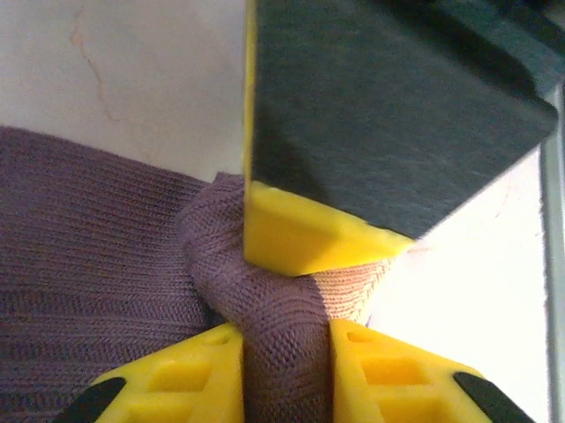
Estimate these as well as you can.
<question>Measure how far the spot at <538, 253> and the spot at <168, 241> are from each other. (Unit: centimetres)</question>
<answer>22.1 cm</answer>
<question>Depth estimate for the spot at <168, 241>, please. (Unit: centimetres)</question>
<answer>10.8 cm</answer>
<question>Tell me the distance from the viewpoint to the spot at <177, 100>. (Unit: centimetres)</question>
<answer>12.2 cm</answer>
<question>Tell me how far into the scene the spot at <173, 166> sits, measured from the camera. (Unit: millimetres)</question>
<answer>116 mm</answer>
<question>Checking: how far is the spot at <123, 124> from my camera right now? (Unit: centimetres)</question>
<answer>11.1 cm</answer>
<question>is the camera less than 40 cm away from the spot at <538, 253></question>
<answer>Yes</answer>
